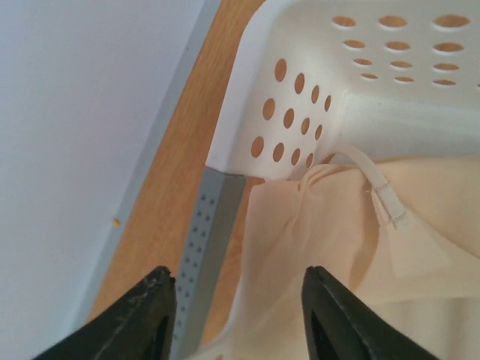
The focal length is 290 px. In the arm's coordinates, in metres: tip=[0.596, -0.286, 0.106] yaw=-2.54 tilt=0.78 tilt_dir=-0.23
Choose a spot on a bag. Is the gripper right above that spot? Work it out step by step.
Bag: at (397, 238)
Going straight down, the gripper lands at: (292, 262)
Gap right in the picture ~ 0.040 m
Gap up in the picture ~ 0.012 m
Picture right, in the arm's axes = (cos(yaw), sin(yaw)) = (cos(-2.54), sin(-2.54)) = (-0.824, -0.566)
Picture up, in the arm's axes = (-sin(yaw), cos(yaw)) = (0.566, -0.824)
Move = gap right * picture right + gap up * picture up = 0.040 * (-0.824, -0.566) + 0.012 * (0.566, -0.824) = (-0.026, -0.033) m
Goal = tip + move = (0.596, -0.286) + (-0.026, -0.033) = (0.570, -0.319) m
Distance to move = sqrt((-0.026)**2 + (-0.033)**2) = 0.042 m
Lined up (within 0.02 m)? 0.042 >= 0.02, so no
